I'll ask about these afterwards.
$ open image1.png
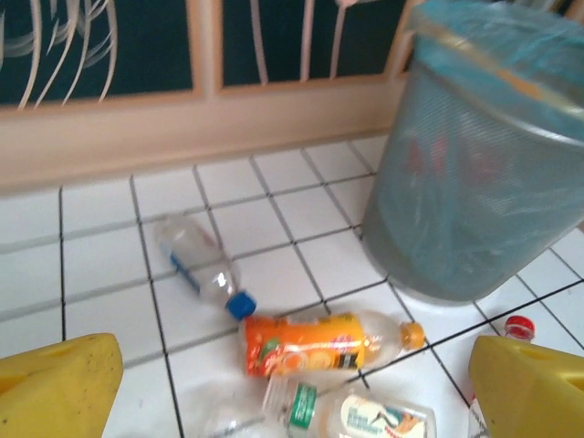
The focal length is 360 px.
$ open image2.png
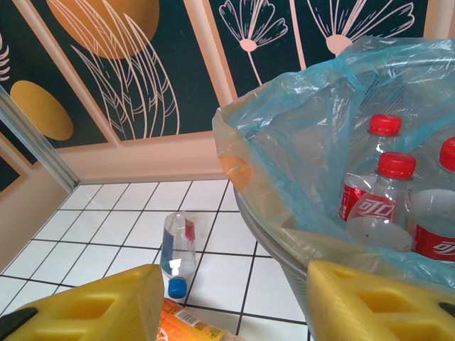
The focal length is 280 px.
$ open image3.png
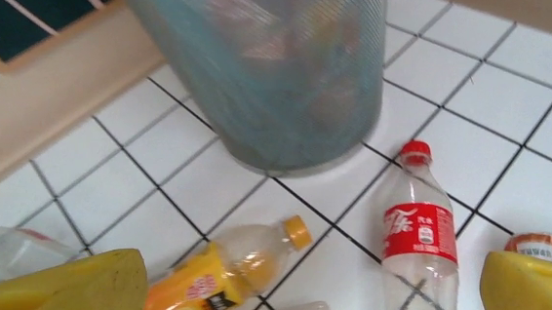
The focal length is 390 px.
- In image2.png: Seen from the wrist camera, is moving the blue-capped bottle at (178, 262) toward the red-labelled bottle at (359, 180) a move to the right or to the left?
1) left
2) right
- 2) right
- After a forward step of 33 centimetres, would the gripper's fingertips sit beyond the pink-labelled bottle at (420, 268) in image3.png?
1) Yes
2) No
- 1) Yes
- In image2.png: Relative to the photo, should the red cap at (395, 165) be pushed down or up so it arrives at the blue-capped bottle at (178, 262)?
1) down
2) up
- 1) down
